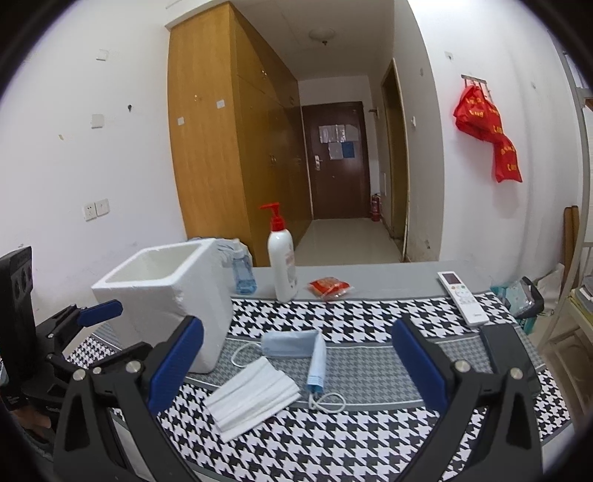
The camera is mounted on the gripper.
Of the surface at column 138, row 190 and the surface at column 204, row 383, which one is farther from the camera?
The surface at column 138, row 190, it's more distant.

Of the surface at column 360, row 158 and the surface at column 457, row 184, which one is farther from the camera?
The surface at column 360, row 158, it's more distant.

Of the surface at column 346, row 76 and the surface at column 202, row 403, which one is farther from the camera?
The surface at column 346, row 76, it's more distant.

